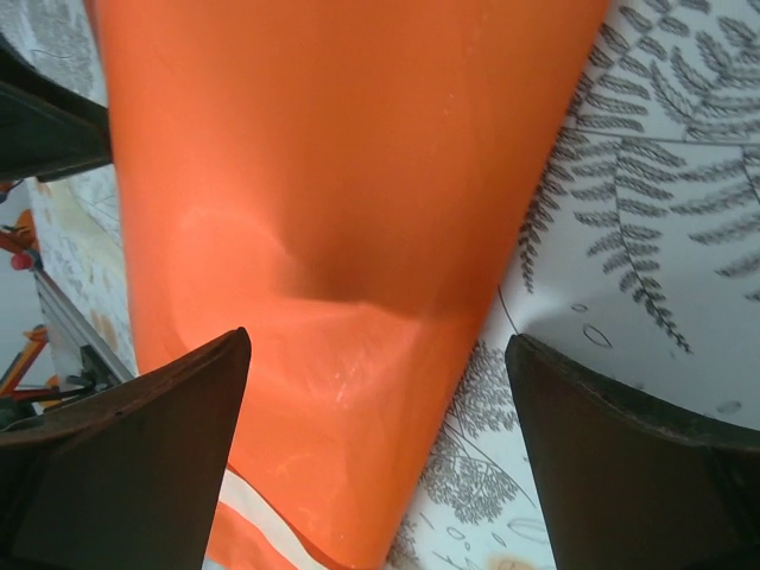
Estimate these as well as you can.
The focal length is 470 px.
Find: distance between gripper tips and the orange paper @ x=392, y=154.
6 cm

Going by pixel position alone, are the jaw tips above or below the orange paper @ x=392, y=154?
below

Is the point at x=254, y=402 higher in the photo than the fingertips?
no

